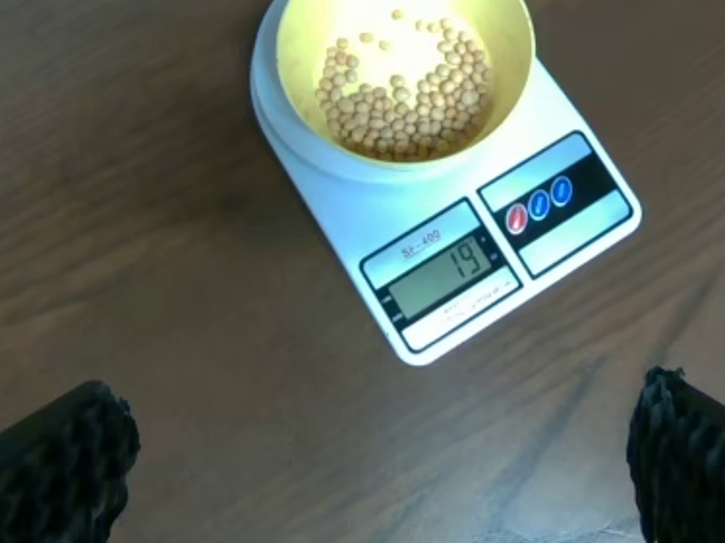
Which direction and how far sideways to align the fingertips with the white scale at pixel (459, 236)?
right by 0.040 metres

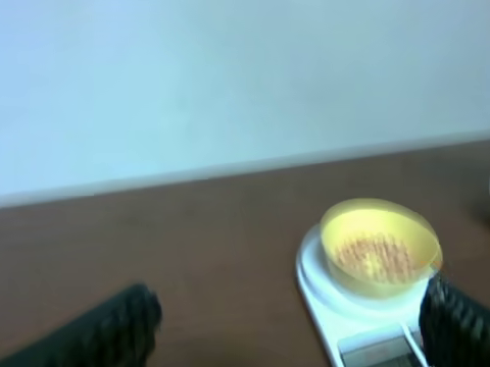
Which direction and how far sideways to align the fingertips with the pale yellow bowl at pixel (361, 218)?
right by 0.081 metres

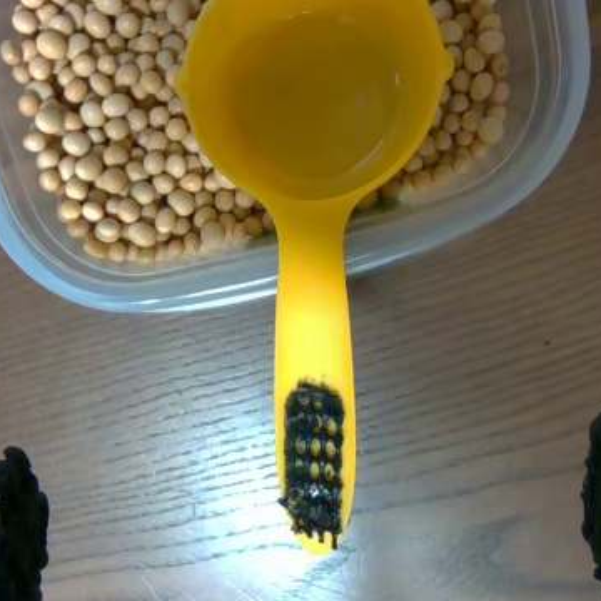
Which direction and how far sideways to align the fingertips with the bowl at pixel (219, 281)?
left by 0.022 metres

